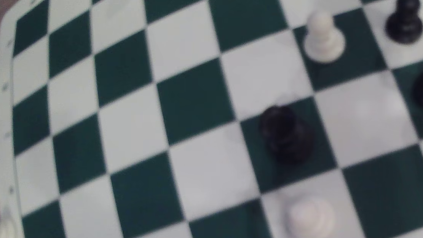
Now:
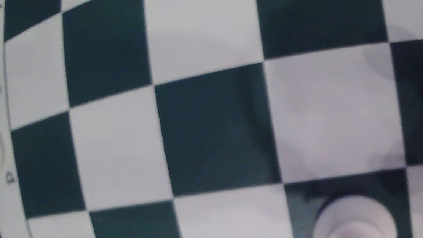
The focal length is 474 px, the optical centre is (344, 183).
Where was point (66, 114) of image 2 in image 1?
[57, 201]
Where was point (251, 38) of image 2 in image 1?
[161, 135]
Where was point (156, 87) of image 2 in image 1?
[111, 174]
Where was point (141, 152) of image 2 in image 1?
[104, 217]
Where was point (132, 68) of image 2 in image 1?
[97, 165]
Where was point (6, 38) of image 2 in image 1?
[16, 155]
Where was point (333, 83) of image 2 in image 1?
[209, 153]
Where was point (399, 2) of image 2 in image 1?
[242, 94]
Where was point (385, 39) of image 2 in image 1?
[236, 119]
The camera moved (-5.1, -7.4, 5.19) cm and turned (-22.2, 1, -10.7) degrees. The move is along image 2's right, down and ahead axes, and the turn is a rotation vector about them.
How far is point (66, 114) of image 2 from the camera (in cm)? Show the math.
In image 1: (57, 201)
Lens distortion: too large to triangulate
Depth by eye: about 13.7 cm
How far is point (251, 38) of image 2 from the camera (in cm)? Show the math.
In image 1: (161, 135)
Lens distortion: too large to triangulate
Depth by eye: about 13.1 cm
